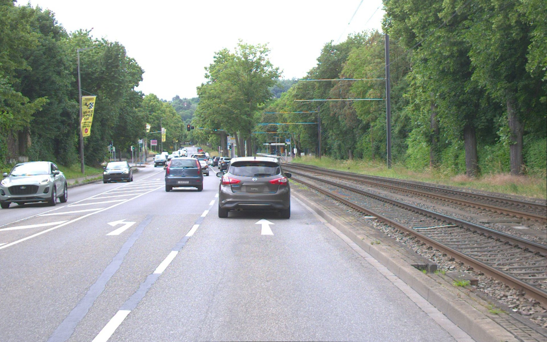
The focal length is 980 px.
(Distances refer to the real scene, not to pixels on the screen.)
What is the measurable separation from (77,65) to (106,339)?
2695 inches

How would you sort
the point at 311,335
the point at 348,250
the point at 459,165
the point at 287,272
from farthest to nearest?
the point at 459,165, the point at 348,250, the point at 287,272, the point at 311,335

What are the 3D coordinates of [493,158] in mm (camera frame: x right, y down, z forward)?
(10933, -429, 48007)

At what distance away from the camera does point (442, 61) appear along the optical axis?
1921 inches

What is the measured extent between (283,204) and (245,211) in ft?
2.98

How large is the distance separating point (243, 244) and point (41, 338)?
8917 mm

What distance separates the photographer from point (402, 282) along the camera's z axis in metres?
11.9

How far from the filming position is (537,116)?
4122 centimetres

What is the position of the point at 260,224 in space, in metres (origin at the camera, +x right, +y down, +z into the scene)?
(-0.25, 1.25, 21.52)

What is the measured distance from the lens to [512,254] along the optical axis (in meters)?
16.6

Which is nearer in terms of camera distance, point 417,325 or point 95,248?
point 417,325

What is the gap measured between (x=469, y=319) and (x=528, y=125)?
3416cm

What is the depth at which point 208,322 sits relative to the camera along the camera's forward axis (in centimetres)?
894

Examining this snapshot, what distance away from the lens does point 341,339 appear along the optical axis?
827 cm

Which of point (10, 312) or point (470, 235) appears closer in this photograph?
point (10, 312)

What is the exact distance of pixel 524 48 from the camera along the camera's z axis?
39.9 meters

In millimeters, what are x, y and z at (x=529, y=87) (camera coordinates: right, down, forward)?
(10569, -3284, 40076)

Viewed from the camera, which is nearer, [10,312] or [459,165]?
[10,312]

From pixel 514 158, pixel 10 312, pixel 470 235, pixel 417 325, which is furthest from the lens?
pixel 514 158

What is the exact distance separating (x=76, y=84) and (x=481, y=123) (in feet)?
117

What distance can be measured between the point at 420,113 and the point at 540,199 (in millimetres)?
38659

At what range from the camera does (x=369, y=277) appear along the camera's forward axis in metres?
12.3

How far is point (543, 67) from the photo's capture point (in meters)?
37.6
